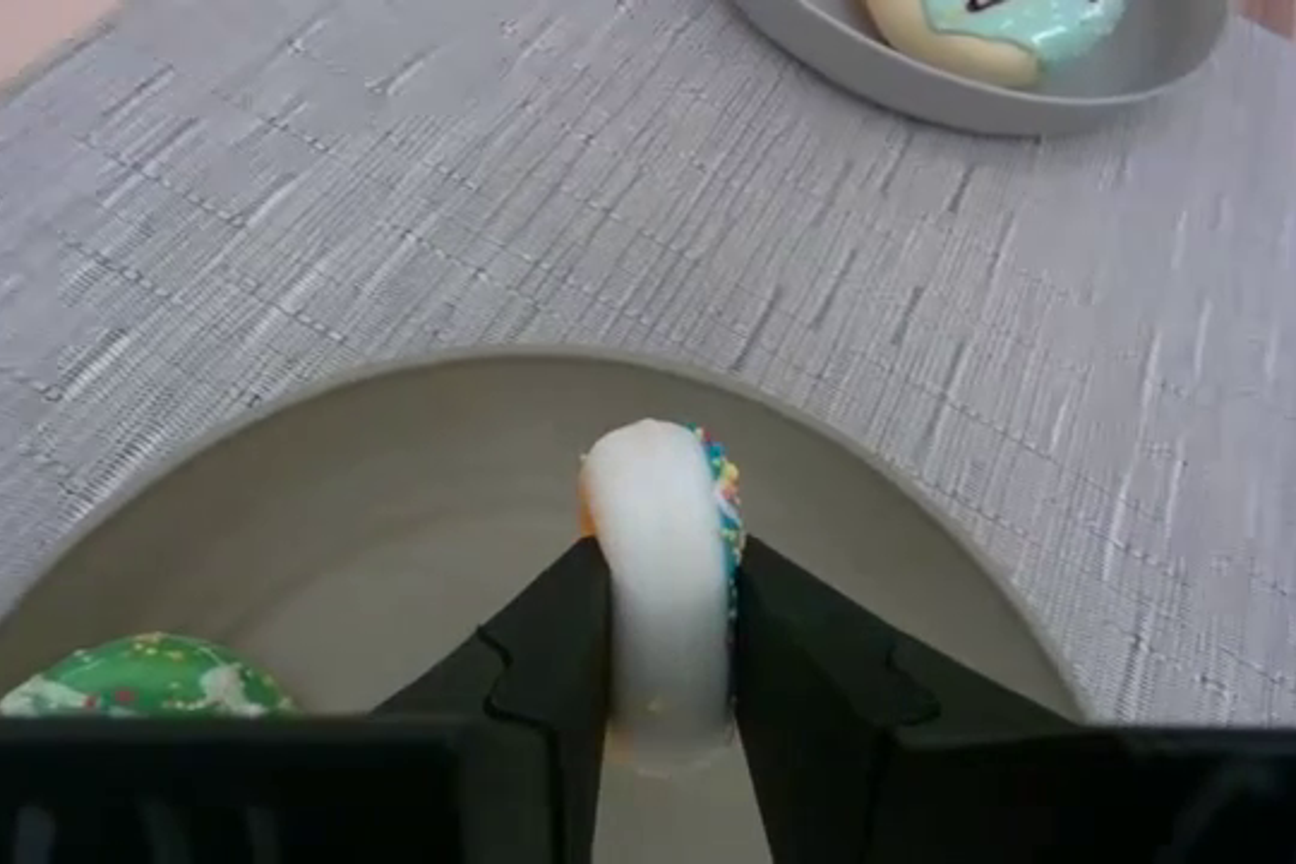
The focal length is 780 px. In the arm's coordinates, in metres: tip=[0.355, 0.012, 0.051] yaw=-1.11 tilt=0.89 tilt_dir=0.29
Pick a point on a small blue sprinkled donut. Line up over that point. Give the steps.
Small blue sprinkled donut: at (658, 565)
Where the gripper would land: (672, 576)
Error right in the picture ≈ -0.008 m
Error up in the picture ≈ -0.006 m
Picture right, in the arm's axes = (cos(yaw), sin(yaw)) = (cos(-1.11), sin(-1.11)) = (0.445, -0.896)
Picture up, in the arm's axes = (-sin(yaw), cos(yaw)) = (0.896, 0.445)
Move = error right × picture right + error up × picture up = -0.008 × (0.445, -0.896) + (-0.006) × (0.896, 0.445) = (-0.009, 0.004) m
Target = tip + move = (0.355, 0.012) + (-0.009, 0.004) = (0.346, 0.016) m
Distance to move = √((-0.009)² + 0.004²) = 0.010 m
Lined up already (within 0.02 m)? 0.010 < 0.02, so yes
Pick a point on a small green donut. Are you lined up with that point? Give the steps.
Small green donut: at (150, 678)
Where the gripper would land: (672, 576)
Error right in the picture ≈ -0.074 m
Error up in the picture ≈ -0.011 m
Picture right, in the arm's axes = (cos(yaw), sin(yaw)) = (cos(-1.11), sin(-1.11)) = (0.445, -0.896)
Picture up, in the arm's axes = (-sin(yaw), cos(yaw)) = (0.896, 0.445)
Move = error right × picture right + error up × picture up = -0.074 × (0.445, -0.896) + (-0.011) × (0.896, 0.445) = (-0.043, 0.061) m
Target = tip + move = (0.355, 0.012) + (-0.043, 0.061) = (0.312, 0.073) m
Distance to move = √((-0.043)² + 0.061²) = 0.075 m
Lined up (within 0.02 m)? 0.075 ≥ 0.02, so no
